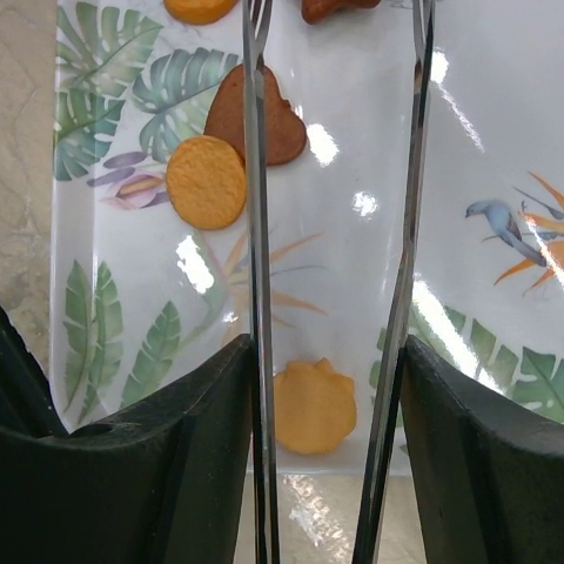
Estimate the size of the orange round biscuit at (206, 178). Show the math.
Actual size ≈ 4.3 cm
Edge pixels: (206, 135), (206, 229)
Size in pixels = 229 - 135 = 94 px
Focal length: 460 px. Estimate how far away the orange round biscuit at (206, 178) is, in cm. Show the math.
Depth = focal length · actual size / size in pixels = 460 · 4.3 / 94 = 21.0 cm
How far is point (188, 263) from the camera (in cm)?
22.4
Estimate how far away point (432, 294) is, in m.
0.217
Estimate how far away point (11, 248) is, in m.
0.235
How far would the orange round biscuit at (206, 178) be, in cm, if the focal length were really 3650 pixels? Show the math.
Depth = focal length · actual size / size in pixels = 3650 · 4.3 / 94 = 167.0 cm
